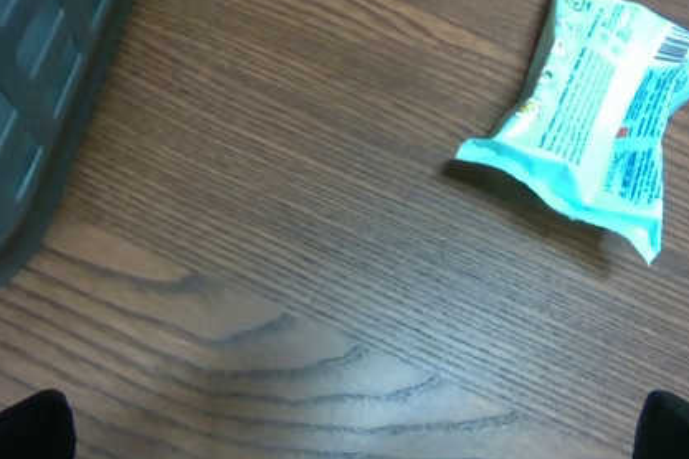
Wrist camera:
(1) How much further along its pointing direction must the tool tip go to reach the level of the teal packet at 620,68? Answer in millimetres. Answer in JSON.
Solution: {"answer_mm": 166}
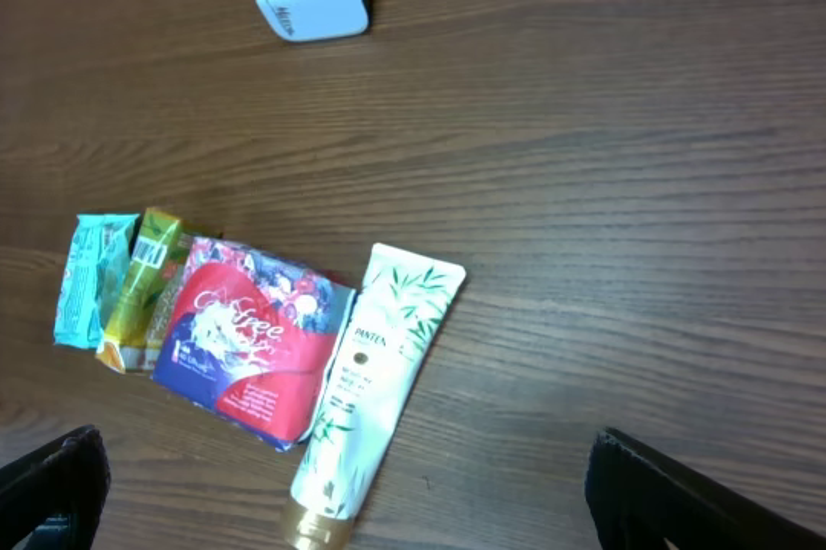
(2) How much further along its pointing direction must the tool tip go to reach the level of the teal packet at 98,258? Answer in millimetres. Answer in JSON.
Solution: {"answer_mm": 351}
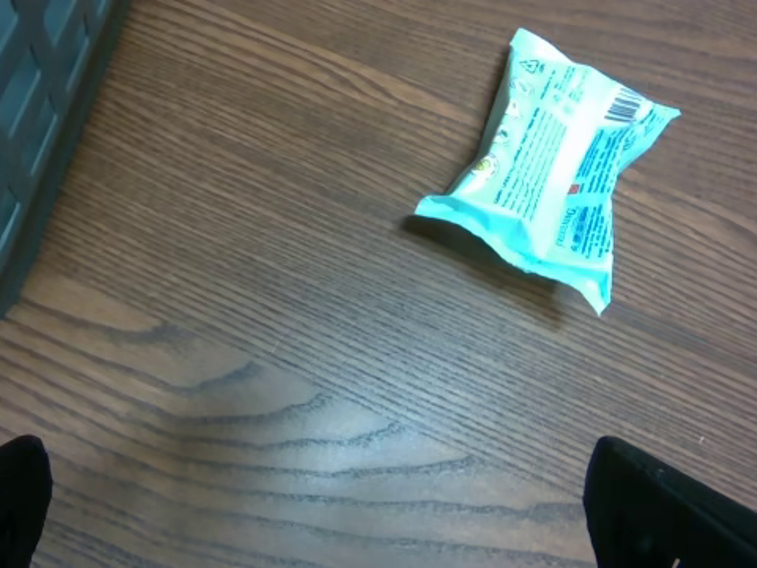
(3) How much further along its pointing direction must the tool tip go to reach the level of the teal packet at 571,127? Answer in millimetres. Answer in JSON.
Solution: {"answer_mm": 166}
